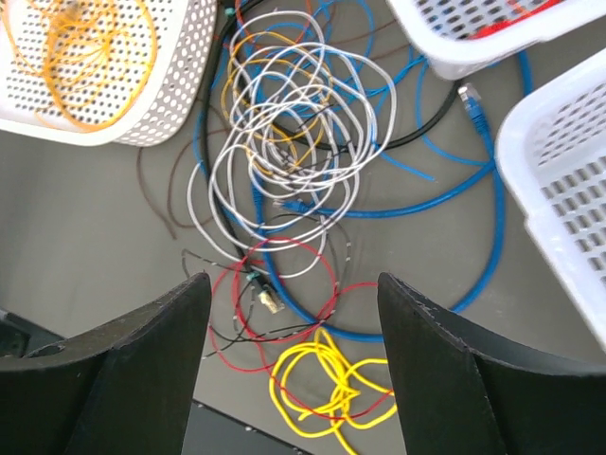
Looking at this photo, what's the depth of the white basket at (184, 23)?
[A] 6.0 inches [B] 3.0 inches [C] 25.0 inches [D] 12.3 inches
D
What's the left-right separation from the fingertips to the white basket at (184, 23)?
[A] 3.8 inches to the right [B] 3.8 inches to the left
B
